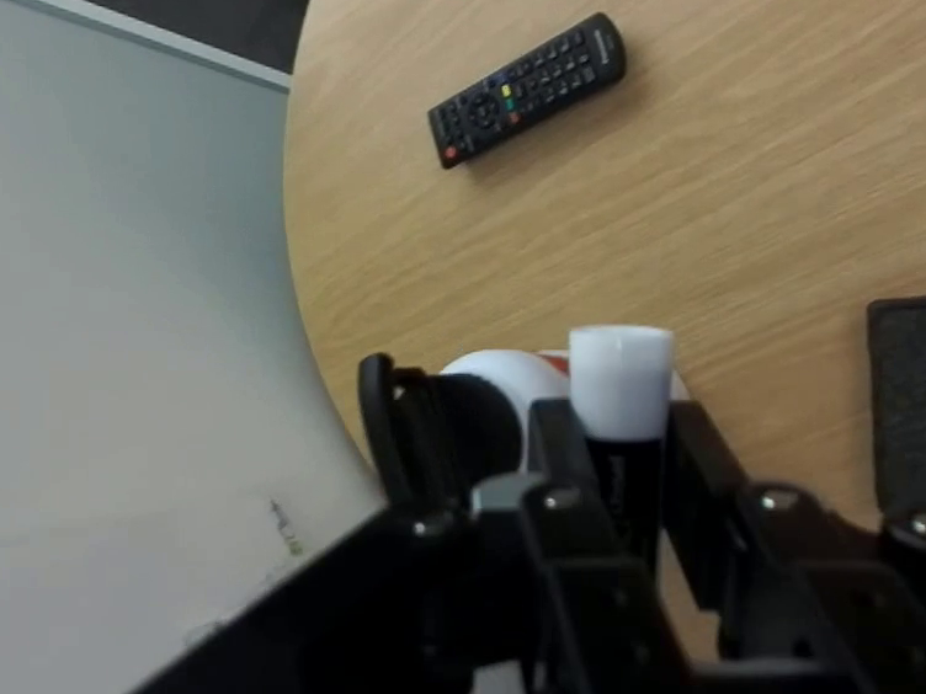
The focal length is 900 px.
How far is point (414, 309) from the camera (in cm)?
74.7
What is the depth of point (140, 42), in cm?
112.0
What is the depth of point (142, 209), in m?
0.847
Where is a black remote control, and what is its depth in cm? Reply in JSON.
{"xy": [571, 67], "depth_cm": 63.6}
